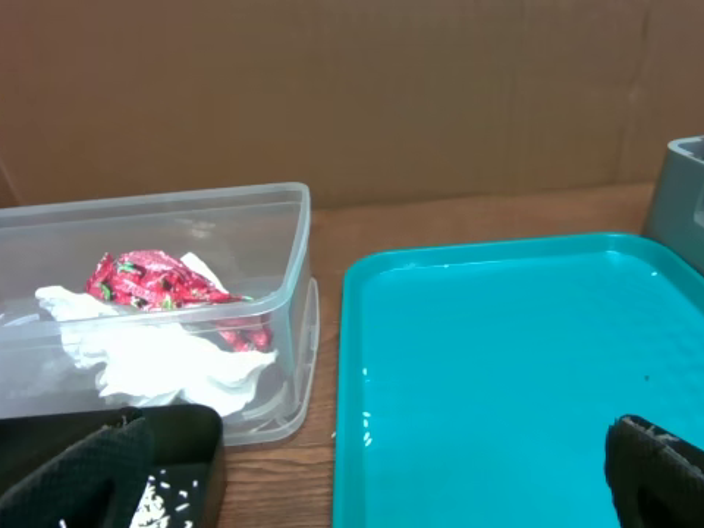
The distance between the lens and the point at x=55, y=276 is 18 in.
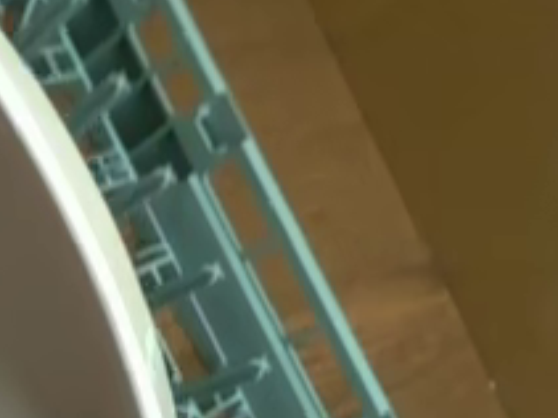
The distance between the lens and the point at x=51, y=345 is 4 in.
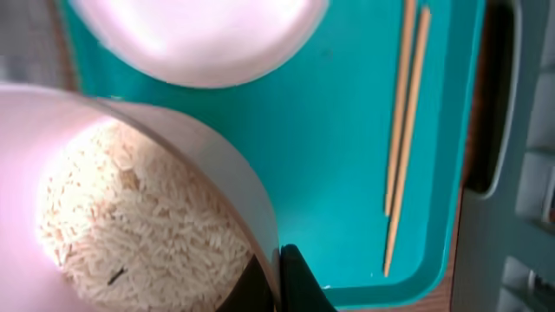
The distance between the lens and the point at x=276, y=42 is 8 in.
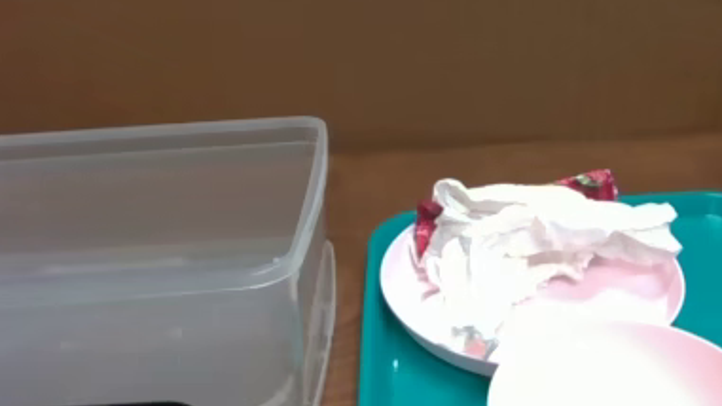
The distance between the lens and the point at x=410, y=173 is 22 in.
